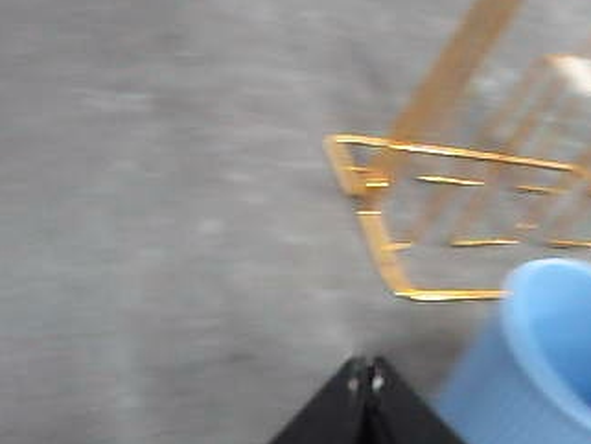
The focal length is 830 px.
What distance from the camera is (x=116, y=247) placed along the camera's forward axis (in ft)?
1.259

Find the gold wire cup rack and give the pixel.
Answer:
(555, 170)

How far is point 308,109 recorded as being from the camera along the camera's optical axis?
52.3 centimetres

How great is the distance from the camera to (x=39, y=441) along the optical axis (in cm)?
30.8

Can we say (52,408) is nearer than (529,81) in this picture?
Yes

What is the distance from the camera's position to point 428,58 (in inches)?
25.08

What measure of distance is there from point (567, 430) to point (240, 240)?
195mm

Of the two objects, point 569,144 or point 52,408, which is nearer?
point 52,408

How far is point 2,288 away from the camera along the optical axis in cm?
34.6

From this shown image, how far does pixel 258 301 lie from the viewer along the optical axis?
0.394 meters

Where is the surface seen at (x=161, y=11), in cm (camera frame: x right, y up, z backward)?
(-8.4, 13.2, -53.2)

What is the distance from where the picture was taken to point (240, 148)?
18.41 inches

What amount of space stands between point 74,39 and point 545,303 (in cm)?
29.9

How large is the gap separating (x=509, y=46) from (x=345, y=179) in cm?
30.1

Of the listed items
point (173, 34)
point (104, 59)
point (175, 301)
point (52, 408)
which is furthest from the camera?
point (173, 34)

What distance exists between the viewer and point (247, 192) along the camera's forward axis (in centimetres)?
44.4

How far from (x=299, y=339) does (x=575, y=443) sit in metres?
0.146

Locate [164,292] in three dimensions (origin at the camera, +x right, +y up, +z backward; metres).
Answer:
(-0.057, -0.031, -0.376)
